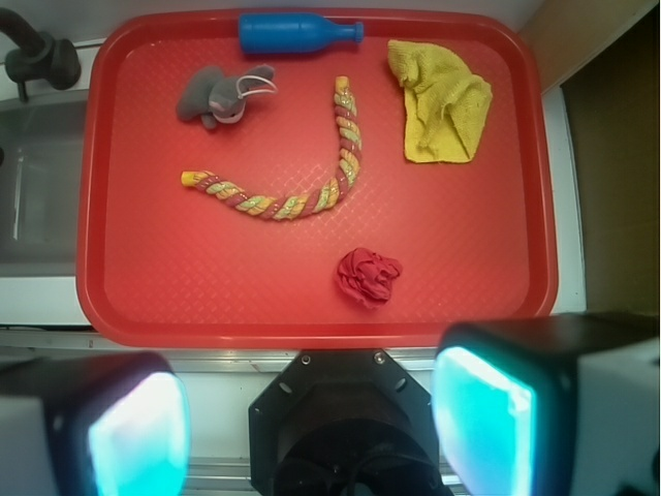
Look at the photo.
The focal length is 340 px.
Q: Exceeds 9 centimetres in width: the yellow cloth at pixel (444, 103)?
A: no
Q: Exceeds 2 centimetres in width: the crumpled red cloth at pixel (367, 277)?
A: yes
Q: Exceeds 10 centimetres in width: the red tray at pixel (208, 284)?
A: yes
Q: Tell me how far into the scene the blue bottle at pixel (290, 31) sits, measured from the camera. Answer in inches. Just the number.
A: 10.8
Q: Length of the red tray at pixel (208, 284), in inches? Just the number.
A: 15.8
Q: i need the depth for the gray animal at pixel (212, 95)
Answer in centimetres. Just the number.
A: 25.4
